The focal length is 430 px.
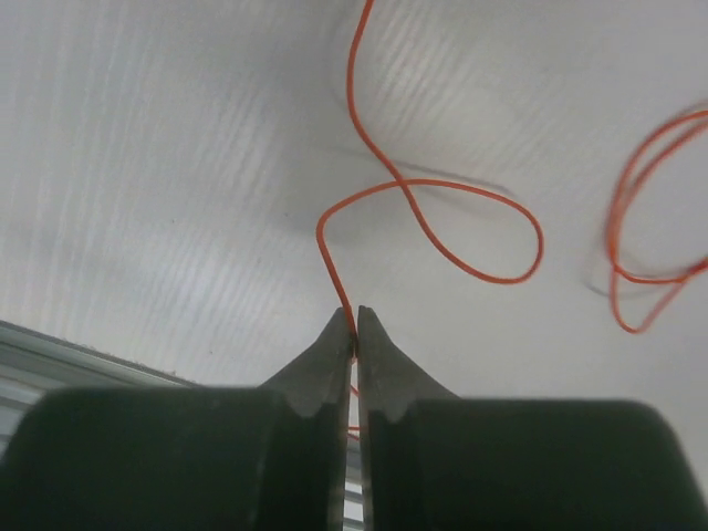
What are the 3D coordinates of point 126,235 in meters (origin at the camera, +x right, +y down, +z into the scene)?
(-0.091, -0.014, 0.170)

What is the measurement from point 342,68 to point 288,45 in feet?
0.061

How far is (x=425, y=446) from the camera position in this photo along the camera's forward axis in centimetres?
3.1

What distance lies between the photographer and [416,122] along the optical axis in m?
0.155

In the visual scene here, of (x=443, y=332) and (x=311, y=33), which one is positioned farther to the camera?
(x=443, y=332)

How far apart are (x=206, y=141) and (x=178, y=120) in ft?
0.036

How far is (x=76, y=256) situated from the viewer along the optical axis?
0.174 metres

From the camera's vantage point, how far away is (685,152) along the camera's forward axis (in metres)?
0.168

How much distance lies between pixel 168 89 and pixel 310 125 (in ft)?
0.158

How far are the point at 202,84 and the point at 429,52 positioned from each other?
0.076 meters

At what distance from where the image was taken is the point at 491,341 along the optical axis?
215mm

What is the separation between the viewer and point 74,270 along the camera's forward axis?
177mm

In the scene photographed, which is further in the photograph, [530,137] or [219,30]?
[530,137]

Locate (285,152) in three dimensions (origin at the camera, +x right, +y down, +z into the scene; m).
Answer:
(-0.025, -0.043, 0.157)

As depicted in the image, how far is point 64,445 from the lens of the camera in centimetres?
3.1

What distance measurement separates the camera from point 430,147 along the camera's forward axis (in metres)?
0.160

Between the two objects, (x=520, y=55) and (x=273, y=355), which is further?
(x=273, y=355)

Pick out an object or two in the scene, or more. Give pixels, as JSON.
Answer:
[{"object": "orange cable", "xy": [332, 271]}]
